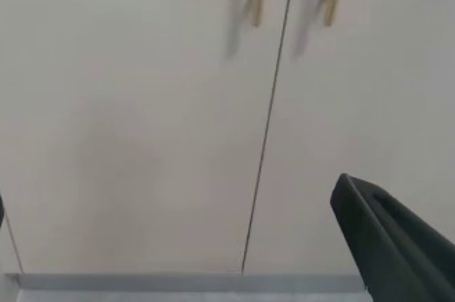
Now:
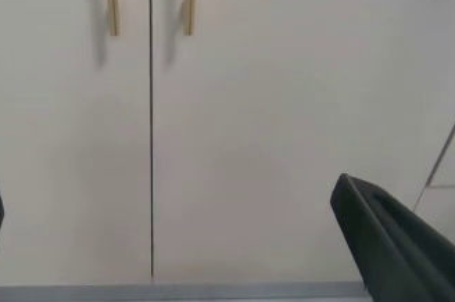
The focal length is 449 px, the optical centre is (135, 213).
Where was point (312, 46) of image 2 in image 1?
[443, 38]
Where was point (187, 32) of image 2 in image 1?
[327, 23]
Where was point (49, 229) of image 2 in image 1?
[151, 217]
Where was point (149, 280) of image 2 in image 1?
[239, 270]
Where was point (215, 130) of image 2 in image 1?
[332, 121]
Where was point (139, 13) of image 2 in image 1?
[279, 3]
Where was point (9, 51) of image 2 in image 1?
[145, 40]
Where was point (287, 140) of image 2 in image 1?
[401, 132]
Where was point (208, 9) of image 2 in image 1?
[347, 0]
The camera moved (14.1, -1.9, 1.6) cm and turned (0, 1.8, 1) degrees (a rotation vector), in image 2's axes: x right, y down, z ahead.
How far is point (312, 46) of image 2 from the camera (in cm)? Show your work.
Same point in image 1: (443, 38)
Lens distortion: too large to triangulate
Estimated depth ≈ 52.5 cm
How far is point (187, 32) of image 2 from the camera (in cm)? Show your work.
Same point in image 1: (327, 23)
Lens distortion: small
Corrected for the turn = (327, 23) rotated by (0, -1.8, -1) degrees = (307, 22)
Shift in x = 307 - 187 = 120 px
Pixels from centre = 307 - 135 = 172 px
Depth = (focal length × move right - pixels from centre × move ahead) / shift = (449 × 14.1 - 172 × 1.6) / 120 = (6330.9 - 275.2) / 120 = 6055.7 / 120 = 50.5 cm
